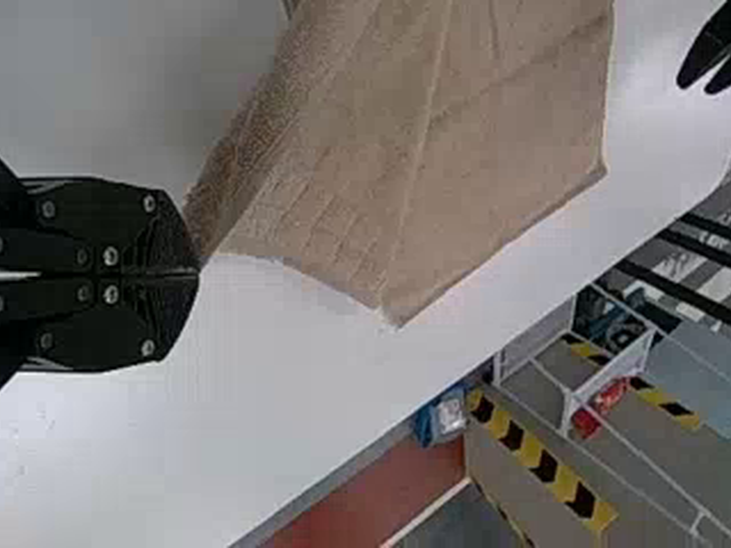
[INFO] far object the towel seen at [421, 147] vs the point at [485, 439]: the point at [485, 439]
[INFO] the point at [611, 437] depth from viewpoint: 2.2 m
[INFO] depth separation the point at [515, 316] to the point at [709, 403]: 1.6 m
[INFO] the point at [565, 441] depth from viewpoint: 2.2 m
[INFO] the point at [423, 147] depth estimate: 0.4 m
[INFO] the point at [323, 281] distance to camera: 0.4 m
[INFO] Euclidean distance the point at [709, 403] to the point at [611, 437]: 0.5 m
